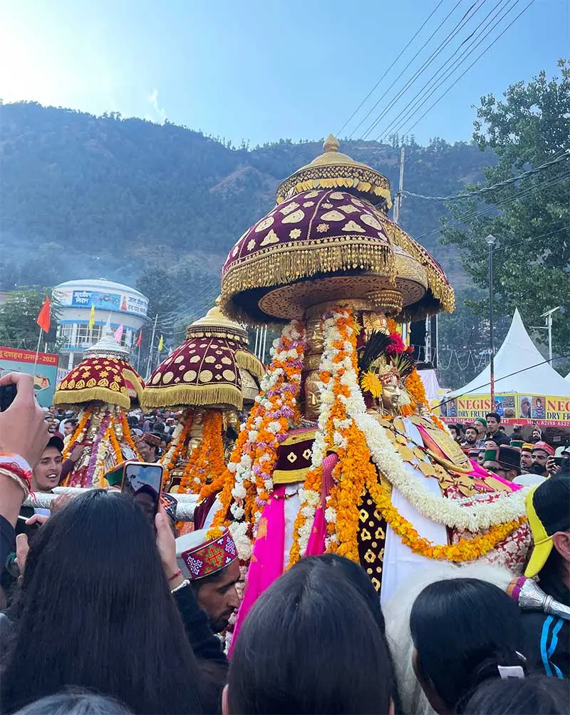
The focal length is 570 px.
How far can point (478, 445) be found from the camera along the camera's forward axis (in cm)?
813

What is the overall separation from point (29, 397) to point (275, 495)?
88.0 inches

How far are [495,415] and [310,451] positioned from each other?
524 cm

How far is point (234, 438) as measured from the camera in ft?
25.8

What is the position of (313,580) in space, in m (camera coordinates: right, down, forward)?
(0.05, 0.42, 1.09)

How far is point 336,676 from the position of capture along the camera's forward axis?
97 centimetres

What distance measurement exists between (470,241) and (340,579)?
1761 cm

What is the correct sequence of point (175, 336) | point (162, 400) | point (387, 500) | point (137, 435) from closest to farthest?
1. point (387, 500)
2. point (162, 400)
3. point (137, 435)
4. point (175, 336)

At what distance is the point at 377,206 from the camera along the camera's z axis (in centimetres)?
478

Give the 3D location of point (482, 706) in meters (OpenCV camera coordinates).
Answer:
(0.36, 0.63, 1.04)

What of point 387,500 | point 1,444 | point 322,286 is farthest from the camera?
point 322,286

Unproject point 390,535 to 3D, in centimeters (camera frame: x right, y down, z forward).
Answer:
(61, 104, 336)

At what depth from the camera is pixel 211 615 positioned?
2.42m

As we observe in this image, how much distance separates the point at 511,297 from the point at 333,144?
11939 millimetres

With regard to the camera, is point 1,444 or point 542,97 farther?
point 542,97

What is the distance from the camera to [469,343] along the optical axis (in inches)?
1917

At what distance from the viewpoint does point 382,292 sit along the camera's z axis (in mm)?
4195

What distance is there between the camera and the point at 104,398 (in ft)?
24.0

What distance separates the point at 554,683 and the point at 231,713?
1.99 ft

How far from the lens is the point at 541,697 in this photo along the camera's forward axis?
102 centimetres

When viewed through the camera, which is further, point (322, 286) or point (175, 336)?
point (175, 336)

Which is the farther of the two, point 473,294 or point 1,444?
point 473,294

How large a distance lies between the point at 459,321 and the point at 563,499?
49237 mm
